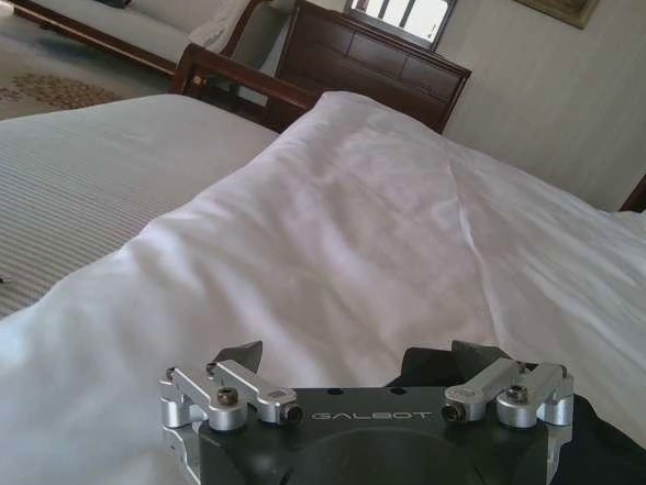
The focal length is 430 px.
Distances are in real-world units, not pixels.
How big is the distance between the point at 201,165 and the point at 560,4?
9.776ft

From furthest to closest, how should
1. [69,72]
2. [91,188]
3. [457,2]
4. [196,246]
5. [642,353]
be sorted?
[457,2]
[69,72]
[91,188]
[642,353]
[196,246]

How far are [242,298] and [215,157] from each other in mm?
771

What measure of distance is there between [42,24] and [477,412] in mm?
4142

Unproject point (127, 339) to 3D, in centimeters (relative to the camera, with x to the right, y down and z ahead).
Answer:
(-9.7, 4.8, 21.7)

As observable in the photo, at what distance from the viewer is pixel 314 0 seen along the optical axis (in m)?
3.037

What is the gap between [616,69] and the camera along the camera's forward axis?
2.908 m

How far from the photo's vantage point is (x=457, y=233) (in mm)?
547

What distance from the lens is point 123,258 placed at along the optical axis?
294 millimetres

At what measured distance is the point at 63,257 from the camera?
0.514 m

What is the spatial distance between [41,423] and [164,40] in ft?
9.590

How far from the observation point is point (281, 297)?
0.295 metres

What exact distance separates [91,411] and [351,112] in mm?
1023

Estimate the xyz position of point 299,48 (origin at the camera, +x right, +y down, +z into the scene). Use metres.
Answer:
(-0.147, -1.220, 2.756)

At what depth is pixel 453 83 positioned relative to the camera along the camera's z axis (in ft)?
8.808

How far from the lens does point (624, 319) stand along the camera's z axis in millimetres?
498

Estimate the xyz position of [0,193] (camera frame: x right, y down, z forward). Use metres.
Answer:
(-0.427, -0.065, 0.583)

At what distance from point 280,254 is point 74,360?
180 millimetres

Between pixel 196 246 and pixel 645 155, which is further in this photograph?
pixel 645 155

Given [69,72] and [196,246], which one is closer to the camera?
[196,246]

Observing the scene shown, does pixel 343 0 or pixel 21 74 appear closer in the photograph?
pixel 21 74

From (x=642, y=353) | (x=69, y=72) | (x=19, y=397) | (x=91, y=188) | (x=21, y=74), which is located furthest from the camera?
(x=69, y=72)

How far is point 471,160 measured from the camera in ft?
3.668
